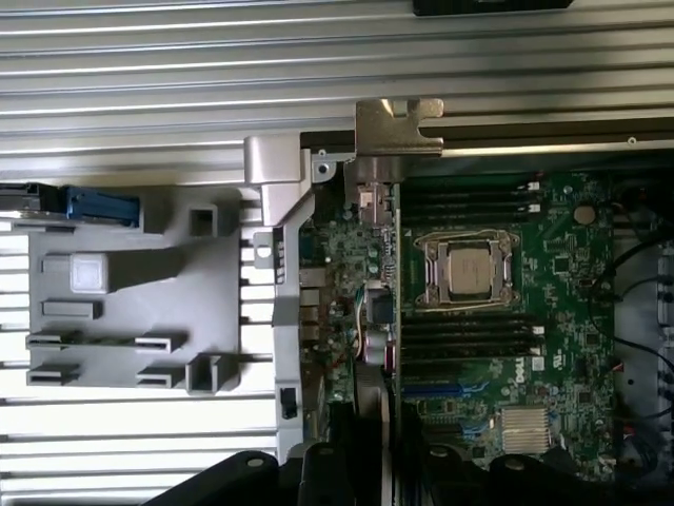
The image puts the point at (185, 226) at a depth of 41.8 centimetres.
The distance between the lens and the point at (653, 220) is 40.2 centimetres.
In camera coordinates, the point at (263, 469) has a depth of 9.5 centimetres.
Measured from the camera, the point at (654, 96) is 40.2 centimetres away.
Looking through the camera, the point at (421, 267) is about 40.1 centimetres away.
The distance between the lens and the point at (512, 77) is 40.6 centimetres.
